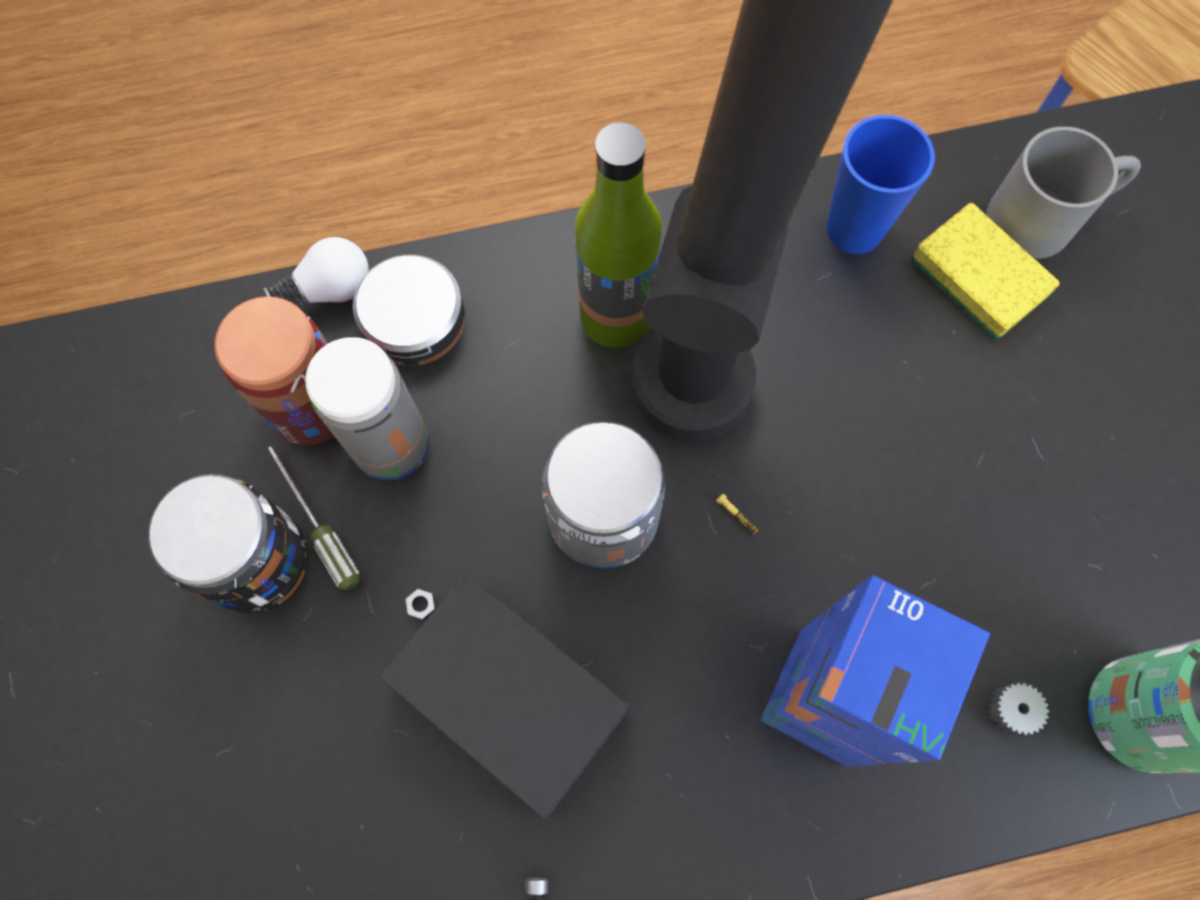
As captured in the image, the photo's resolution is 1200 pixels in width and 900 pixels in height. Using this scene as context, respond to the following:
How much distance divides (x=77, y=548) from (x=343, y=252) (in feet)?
0.994

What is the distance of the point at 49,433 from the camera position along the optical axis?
791 mm

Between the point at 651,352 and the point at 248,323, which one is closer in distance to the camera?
the point at 248,323

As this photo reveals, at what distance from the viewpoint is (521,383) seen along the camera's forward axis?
0.802 metres

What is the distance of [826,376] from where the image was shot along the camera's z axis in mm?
803

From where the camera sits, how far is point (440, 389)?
801 millimetres

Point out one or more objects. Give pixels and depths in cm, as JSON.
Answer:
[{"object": "bolt", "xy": [736, 513], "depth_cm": 76.1}, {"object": "jar", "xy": [227, 544], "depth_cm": 65.5}]

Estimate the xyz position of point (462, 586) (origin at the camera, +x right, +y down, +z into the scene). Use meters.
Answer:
(-0.095, 0.094, 0.692)

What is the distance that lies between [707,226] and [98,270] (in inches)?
66.37

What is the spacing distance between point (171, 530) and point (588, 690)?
0.966ft

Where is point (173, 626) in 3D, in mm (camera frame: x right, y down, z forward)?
(-316, 131, 742)

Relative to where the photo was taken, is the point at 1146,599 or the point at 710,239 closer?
the point at 710,239

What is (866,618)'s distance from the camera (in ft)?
1.751

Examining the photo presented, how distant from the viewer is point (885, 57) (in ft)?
6.619

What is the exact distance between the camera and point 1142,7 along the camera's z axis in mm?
1487

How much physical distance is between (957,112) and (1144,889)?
1415 mm

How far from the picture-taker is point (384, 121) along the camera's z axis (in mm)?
1975

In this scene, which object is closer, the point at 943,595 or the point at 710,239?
the point at 710,239
